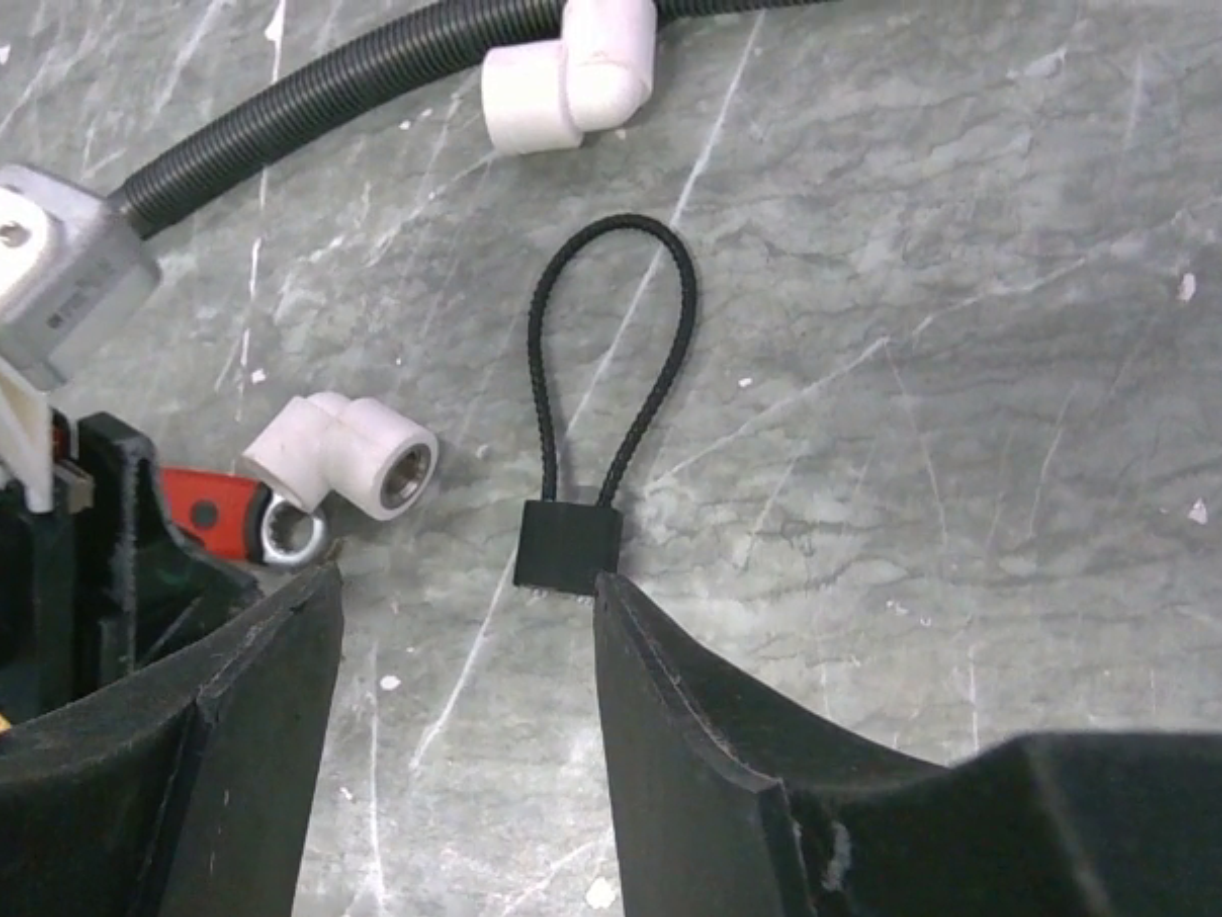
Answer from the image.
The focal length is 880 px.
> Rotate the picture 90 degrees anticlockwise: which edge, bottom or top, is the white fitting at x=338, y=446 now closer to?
bottom
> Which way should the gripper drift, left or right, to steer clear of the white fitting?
right
